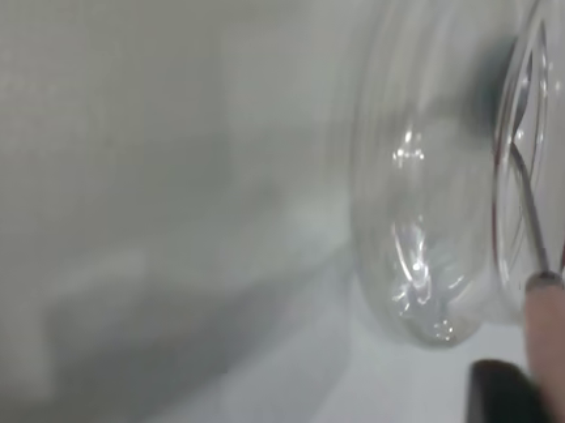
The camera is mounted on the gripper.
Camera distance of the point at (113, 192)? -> ~103 millimetres
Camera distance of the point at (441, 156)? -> ~188 millimetres
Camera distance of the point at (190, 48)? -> ~111 millimetres
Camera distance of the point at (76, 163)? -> ~97 millimetres
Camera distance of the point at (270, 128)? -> ~129 millimetres
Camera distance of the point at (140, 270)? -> ~109 millimetres
